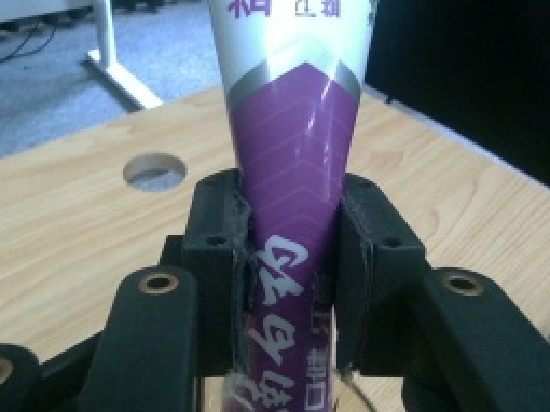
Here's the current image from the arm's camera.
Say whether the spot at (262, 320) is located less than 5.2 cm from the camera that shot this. Nope
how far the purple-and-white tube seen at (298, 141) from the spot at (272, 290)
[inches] 1.1 in
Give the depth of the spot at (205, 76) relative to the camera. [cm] 164.0 cm
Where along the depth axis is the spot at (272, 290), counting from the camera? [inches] 3.6 in
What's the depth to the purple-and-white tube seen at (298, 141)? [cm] 8.5 cm
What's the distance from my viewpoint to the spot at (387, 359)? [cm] 8.3 cm
